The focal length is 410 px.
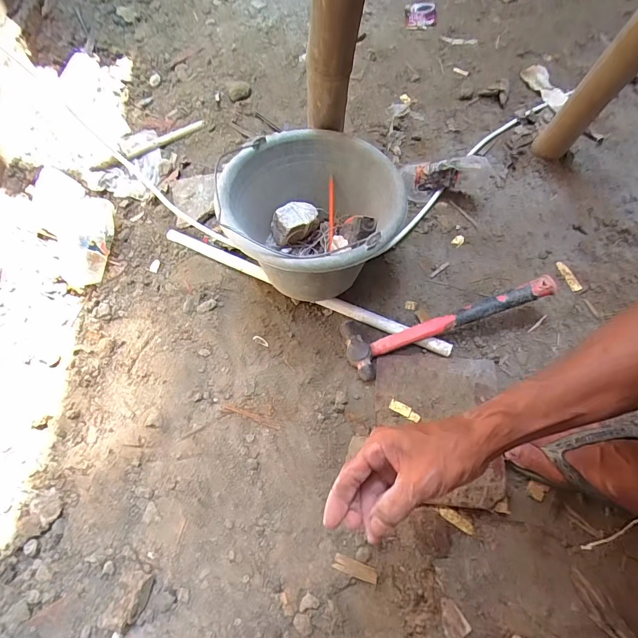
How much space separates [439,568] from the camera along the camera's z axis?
0.496 m

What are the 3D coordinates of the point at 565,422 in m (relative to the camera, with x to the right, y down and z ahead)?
(0.218, 0.091, 0.359)

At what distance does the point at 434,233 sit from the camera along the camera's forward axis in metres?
0.717

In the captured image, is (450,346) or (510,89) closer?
(450,346)

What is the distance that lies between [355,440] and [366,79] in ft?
2.464

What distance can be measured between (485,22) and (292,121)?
0.535 m

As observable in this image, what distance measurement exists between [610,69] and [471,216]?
0.266 meters

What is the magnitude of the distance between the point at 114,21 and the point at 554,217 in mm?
1049

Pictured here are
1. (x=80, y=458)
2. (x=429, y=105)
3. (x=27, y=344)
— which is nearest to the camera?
(x=80, y=458)

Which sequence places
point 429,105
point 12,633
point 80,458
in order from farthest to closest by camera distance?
point 429,105
point 80,458
point 12,633

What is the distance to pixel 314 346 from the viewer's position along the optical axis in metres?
0.645

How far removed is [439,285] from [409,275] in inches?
2.08

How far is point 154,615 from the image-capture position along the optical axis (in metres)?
0.483

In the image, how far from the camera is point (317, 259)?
1.628 feet

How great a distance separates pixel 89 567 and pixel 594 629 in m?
0.598

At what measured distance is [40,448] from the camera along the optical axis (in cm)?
58.0

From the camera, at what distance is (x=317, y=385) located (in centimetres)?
61.5

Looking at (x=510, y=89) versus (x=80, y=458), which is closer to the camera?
(x=80, y=458)

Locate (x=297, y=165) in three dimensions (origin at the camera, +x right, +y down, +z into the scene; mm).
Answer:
(-34, -240, 634)

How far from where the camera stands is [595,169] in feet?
2.477

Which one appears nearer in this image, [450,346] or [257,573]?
[257,573]

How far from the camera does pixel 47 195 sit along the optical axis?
0.758 meters

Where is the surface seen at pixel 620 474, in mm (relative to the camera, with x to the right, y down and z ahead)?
(351, 181, 473)
